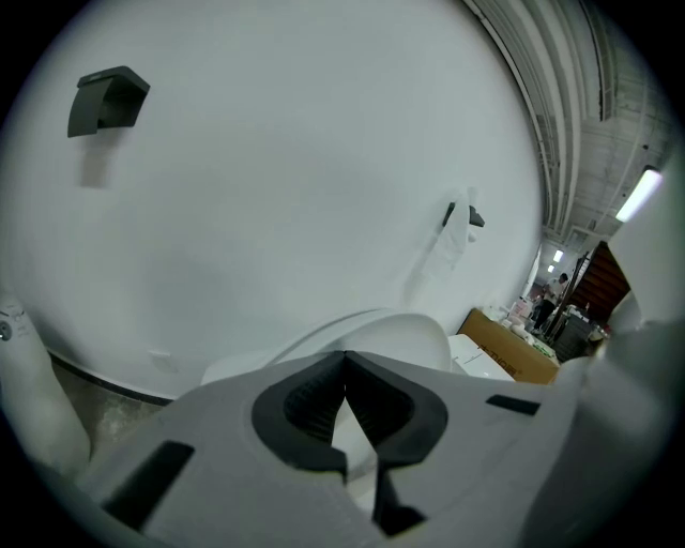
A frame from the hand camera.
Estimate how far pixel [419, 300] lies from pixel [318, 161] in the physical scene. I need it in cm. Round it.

The distance is about 67 centimetres.

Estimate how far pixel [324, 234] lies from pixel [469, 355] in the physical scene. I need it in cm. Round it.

The distance is about 98 centimetres.

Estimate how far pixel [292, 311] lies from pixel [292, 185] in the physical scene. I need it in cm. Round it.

The distance is about 34 centimetres.

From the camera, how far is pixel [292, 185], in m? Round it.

Looks like 0.33 metres.

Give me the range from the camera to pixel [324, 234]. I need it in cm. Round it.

The camera is 41 centimetres from pixel [324, 234].

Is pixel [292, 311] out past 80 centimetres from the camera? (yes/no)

No

